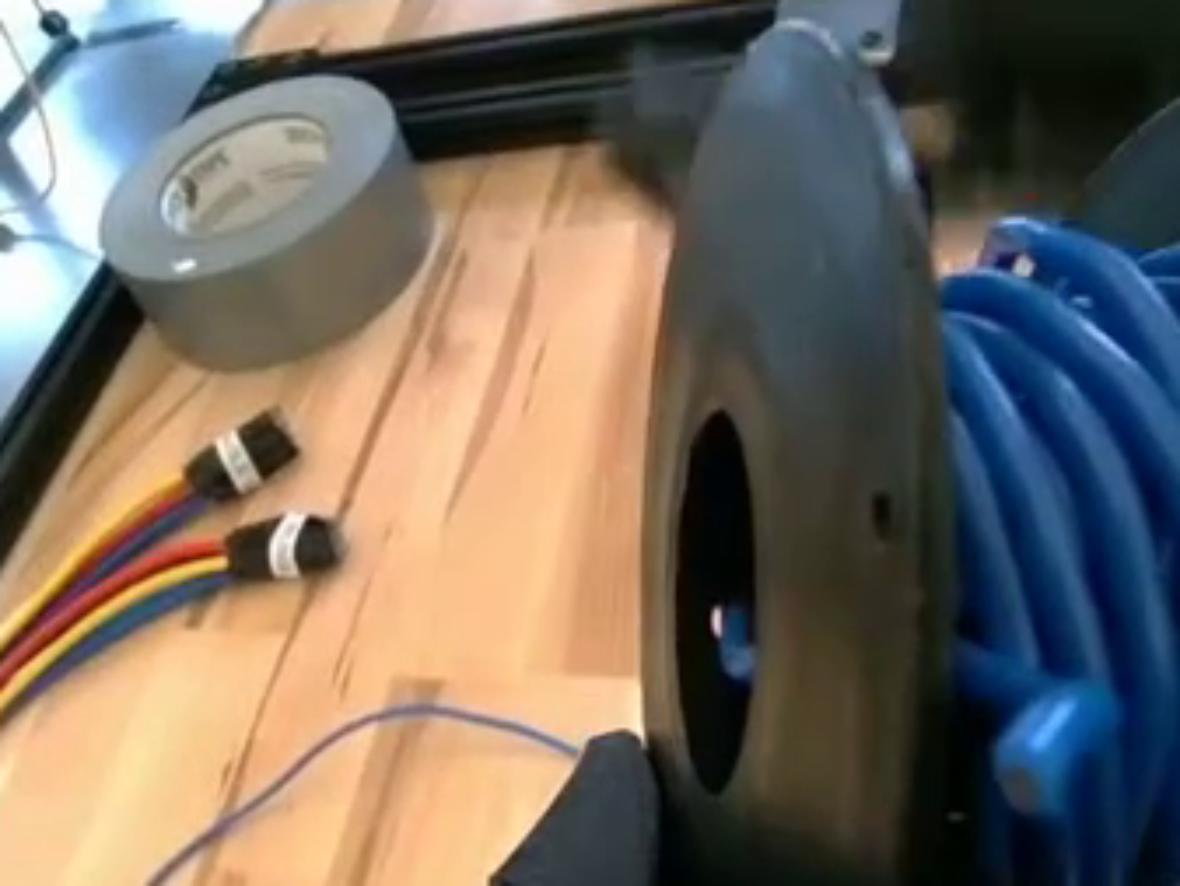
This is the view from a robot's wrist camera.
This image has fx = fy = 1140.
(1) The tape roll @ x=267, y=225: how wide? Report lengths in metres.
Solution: 0.124
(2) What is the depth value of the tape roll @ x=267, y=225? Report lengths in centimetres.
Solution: 45.0
